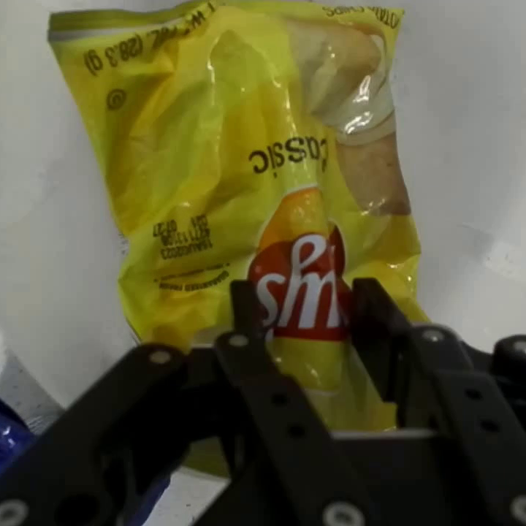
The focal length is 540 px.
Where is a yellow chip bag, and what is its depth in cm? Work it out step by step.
Pixel: (191, 168)
Edges: (118, 229), (408, 206)
Size in the image = √((408 - 118)² + (229 - 206)²) = 291 px
Physical size ≈ 8.9 cm
Distance = focal length × physical size / size in the image = 540 × 8.9 / 291 = 16.5 cm
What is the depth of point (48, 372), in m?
0.235
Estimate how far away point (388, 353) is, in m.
0.139
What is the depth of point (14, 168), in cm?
19.5
